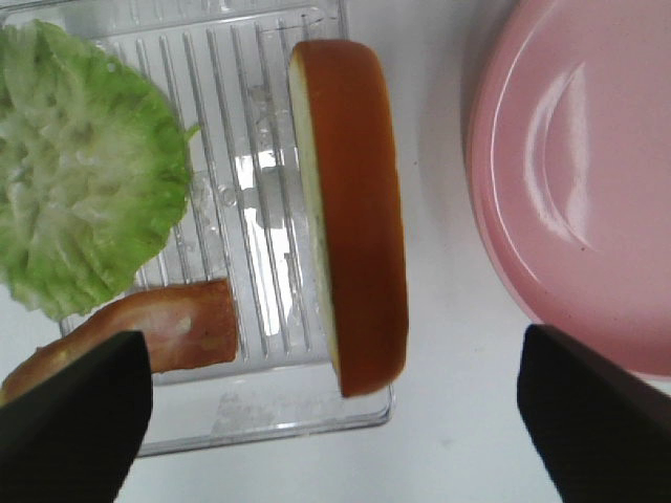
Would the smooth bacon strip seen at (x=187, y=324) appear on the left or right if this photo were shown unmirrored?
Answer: left
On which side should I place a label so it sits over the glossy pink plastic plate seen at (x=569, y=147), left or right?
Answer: right
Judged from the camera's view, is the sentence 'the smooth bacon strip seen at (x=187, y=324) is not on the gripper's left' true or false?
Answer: false
